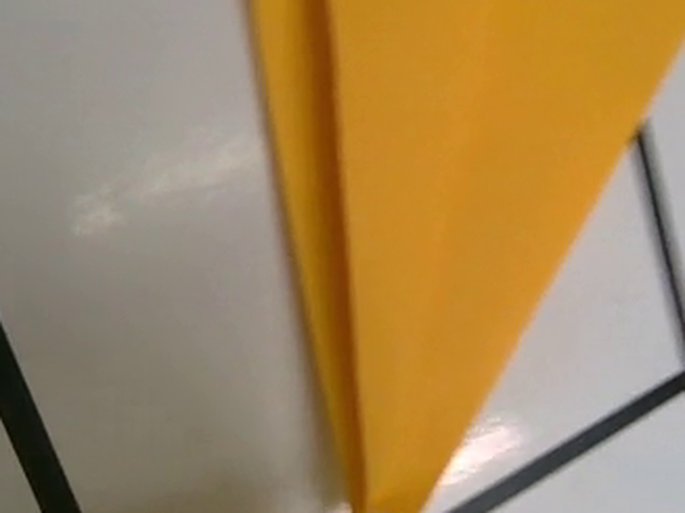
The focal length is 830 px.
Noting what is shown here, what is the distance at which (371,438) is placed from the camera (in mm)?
109

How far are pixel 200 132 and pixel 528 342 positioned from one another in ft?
0.191

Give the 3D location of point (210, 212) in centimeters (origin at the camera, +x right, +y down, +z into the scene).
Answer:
(-1.6, -0.5, 10.3)

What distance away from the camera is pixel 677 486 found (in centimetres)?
13.9

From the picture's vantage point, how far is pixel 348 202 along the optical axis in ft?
0.348

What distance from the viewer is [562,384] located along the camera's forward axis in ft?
0.420

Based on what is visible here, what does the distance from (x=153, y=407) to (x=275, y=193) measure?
0.030 metres

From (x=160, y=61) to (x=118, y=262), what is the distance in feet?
0.080

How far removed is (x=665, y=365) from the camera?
13.7cm

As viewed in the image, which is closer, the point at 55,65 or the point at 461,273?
the point at 55,65

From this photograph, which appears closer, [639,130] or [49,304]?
[49,304]

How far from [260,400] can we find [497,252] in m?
0.040

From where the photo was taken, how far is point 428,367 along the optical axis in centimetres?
11.3

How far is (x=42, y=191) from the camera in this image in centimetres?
9.5

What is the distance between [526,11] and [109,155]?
0.063m

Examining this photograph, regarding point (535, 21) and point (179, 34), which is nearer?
point (179, 34)

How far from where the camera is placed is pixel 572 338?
0.128 metres

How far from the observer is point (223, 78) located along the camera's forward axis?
4.04 inches

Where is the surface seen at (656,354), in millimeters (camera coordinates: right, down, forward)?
(53, 16, 136)

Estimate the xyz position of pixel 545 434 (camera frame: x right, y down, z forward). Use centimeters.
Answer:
(3.2, 2.8, 12.7)
